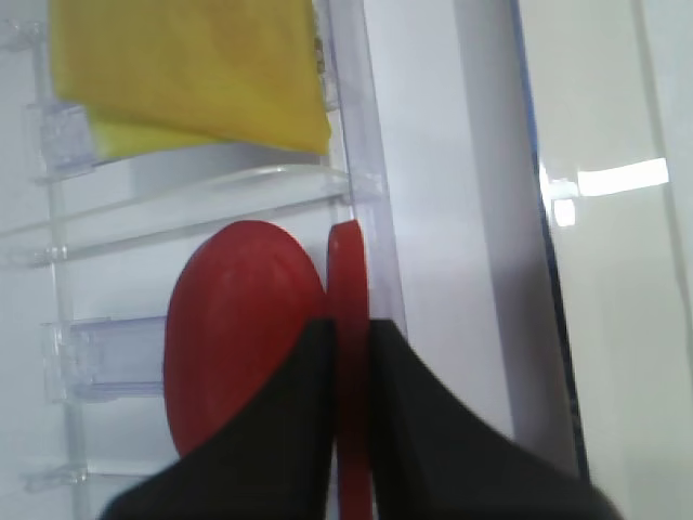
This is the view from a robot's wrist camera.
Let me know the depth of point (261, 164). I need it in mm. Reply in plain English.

Point (261, 164) sits about 216 mm away.

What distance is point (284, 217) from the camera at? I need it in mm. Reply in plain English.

I'd say 211 mm.

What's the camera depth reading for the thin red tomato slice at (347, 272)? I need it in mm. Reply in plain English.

I'd say 118 mm.

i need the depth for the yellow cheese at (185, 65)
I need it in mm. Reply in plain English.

It's 149 mm away.

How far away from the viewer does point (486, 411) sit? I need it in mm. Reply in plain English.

I'd estimate 178 mm.

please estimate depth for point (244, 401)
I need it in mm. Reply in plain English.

The depth is 145 mm.

